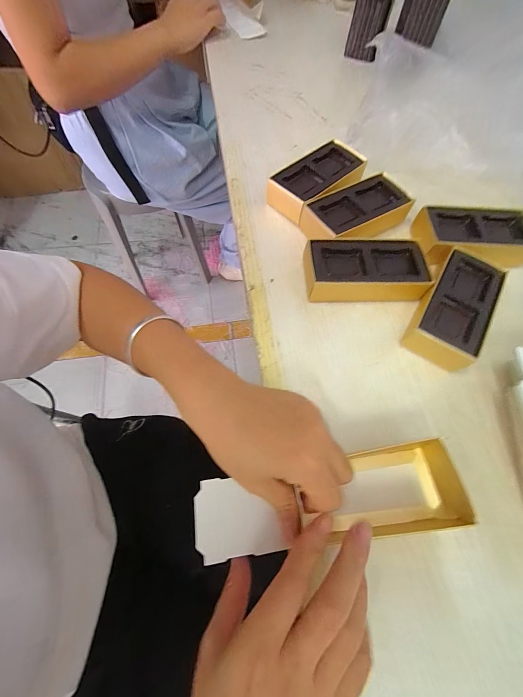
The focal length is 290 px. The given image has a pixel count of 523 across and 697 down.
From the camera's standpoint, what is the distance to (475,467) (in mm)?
229

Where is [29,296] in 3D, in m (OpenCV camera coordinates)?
(-0.169, -0.038, 0.208)

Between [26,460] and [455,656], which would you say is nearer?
[455,656]

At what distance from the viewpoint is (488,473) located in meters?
0.227

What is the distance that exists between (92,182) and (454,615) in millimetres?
986

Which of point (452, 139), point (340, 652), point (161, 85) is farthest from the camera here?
point (161, 85)

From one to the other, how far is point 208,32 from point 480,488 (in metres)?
0.764

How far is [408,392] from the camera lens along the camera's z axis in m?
0.254

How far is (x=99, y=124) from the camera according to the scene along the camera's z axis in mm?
576

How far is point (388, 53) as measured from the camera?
1.275 ft

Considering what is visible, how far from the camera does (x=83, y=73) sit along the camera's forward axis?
1.415 ft

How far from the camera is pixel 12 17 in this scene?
39.4 cm

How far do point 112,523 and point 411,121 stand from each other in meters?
0.579

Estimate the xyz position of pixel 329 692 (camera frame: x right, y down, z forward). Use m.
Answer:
(0.034, 0.171, 0.142)

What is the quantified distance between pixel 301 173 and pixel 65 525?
0.429 metres

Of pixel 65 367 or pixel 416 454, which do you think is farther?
pixel 65 367

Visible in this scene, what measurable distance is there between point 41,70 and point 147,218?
0.950 m

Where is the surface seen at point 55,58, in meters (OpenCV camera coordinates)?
(-0.297, -0.419, 0.412)

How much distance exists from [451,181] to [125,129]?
62.0cm

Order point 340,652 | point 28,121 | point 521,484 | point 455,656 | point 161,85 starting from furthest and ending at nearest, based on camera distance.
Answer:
point 28,121, point 161,85, point 521,484, point 455,656, point 340,652

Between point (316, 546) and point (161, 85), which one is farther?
point (161, 85)

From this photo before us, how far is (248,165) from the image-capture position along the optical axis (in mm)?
376

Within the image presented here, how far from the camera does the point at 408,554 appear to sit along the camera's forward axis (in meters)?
0.203
